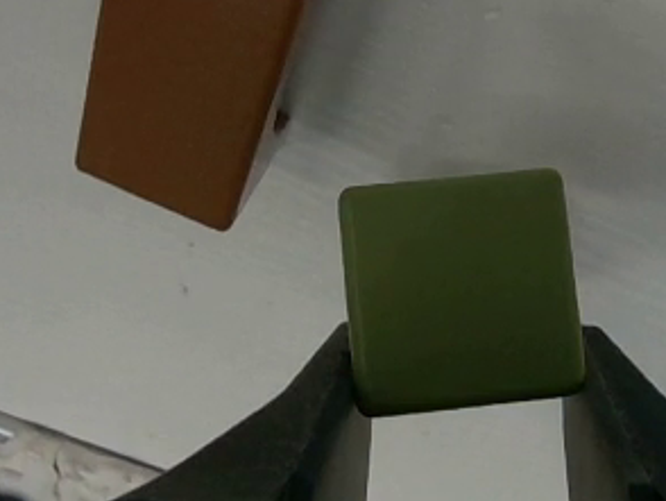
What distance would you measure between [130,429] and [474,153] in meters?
0.142

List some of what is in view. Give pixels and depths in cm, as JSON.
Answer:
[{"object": "olive block", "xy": [458, 279], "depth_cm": 11.6}]

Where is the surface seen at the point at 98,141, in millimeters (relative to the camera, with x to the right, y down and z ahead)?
(-40, -19, 162)

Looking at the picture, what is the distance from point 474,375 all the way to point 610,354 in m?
0.021

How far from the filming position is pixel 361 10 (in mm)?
163

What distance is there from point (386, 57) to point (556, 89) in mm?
32

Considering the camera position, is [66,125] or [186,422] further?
[186,422]

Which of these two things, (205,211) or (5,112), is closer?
(205,211)

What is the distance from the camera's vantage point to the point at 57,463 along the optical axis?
0.913 feet

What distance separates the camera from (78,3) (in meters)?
0.181

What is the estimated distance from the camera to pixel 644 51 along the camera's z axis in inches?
5.89

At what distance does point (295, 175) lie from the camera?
0.629 ft

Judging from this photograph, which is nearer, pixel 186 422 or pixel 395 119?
pixel 395 119

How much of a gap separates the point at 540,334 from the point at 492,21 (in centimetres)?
6.6

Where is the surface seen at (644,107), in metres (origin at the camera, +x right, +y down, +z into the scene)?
(0.057, -0.026, 0.156)

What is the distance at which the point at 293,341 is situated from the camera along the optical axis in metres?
0.224

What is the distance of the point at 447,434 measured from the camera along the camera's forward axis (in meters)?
0.229

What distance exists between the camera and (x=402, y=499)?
0.251 metres
